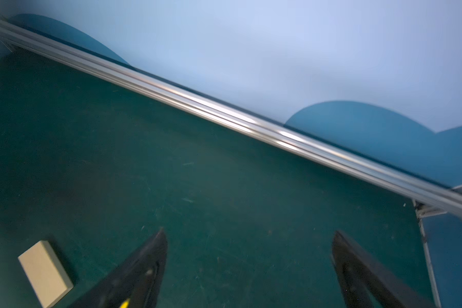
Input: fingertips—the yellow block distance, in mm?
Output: 376 mm.
